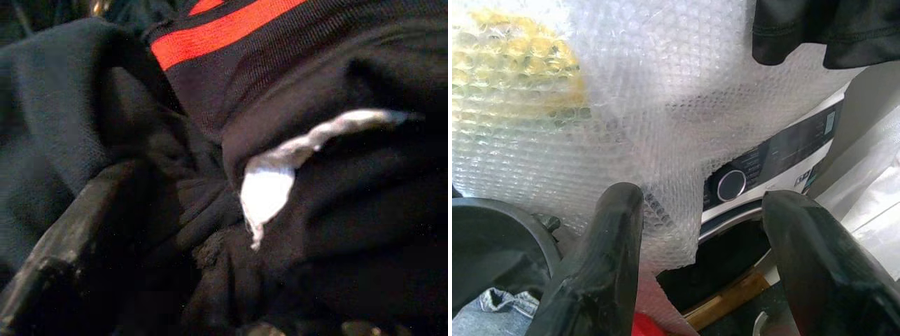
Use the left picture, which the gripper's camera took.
1. Looking at this photo, what's the depth of the small white tag seen at (270, 190) in cm?
7.5
2. Estimate how far from the lens the black cloth seen at (315, 231) is. Measure in cm.
6.8
3. Estimate how far from the lens the surface at (255, 304) is. Measure in cm.
8.0
4. checking depth order, the surface at (277, 182) or the surface at (147, 105) nearer the camera?
surface at (277, 182)
5. What's the distance from my viewpoint to the surface at (29, 148) in cm?
8.5
6. What's the range from the camera to the surface at (285, 35) in cm?
8.0
7. Please report the distance between the lens and the surface at (32, 181). Measure in cm.
8.3
